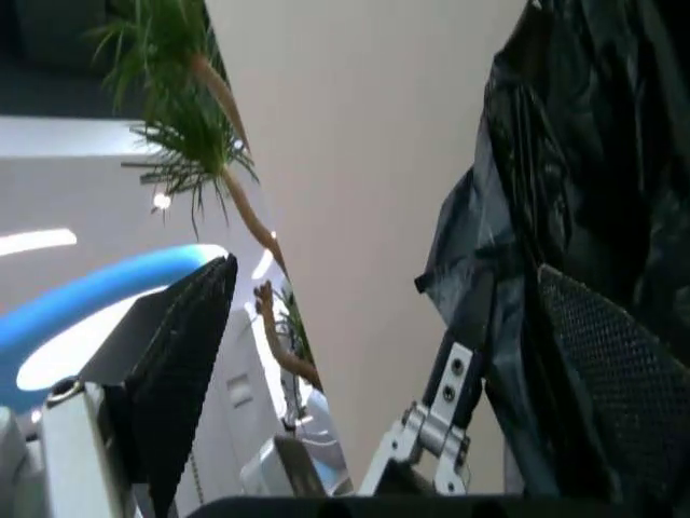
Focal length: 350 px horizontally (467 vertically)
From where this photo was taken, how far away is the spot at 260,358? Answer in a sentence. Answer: The camera is separated from the spot at 260,358 by 121.4 cm.
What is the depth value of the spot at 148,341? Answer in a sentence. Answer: The spot at 148,341 lies at roughly 7.4 cm from the camera.
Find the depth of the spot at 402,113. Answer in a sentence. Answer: The spot at 402,113 has a depth from the camera of 44.2 cm.
